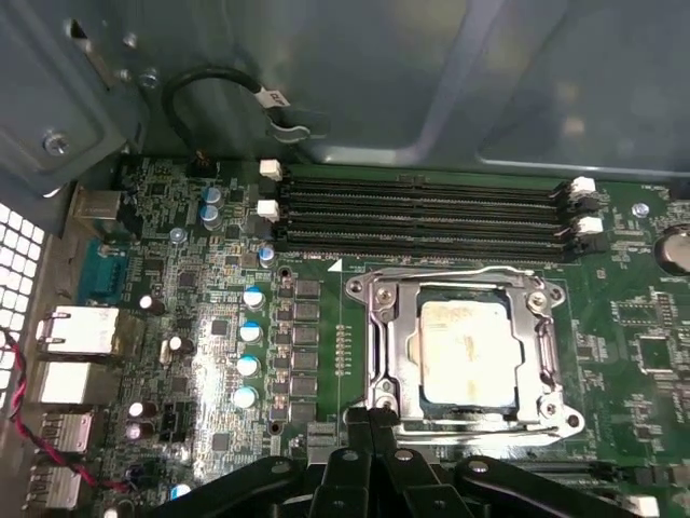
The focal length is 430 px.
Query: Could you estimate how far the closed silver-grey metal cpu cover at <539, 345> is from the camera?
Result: 186 millimeters
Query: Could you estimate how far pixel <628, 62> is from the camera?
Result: 149 millimeters
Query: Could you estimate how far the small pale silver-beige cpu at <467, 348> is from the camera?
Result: 181 millimeters
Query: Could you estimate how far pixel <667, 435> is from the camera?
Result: 184 millimeters
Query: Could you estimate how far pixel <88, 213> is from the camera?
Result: 169 millimeters
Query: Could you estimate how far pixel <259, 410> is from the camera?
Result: 175 millimeters
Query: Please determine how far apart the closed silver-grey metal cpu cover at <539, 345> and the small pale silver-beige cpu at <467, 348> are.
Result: 34 millimeters
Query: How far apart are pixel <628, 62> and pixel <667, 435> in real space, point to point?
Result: 155 millimeters
